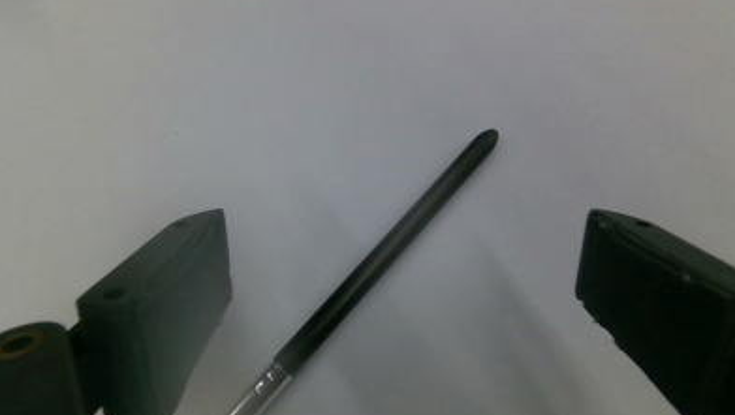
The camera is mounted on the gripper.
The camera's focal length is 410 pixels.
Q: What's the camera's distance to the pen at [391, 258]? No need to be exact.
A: 13 cm.
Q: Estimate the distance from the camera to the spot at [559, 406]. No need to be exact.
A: 11 cm.
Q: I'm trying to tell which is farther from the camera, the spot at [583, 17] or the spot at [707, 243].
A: The spot at [583, 17].
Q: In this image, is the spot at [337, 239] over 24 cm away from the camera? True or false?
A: False.
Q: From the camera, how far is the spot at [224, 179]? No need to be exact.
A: 14 cm.
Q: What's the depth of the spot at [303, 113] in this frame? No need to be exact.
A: 15 cm.
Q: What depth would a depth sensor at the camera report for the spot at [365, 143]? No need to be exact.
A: 14 cm.
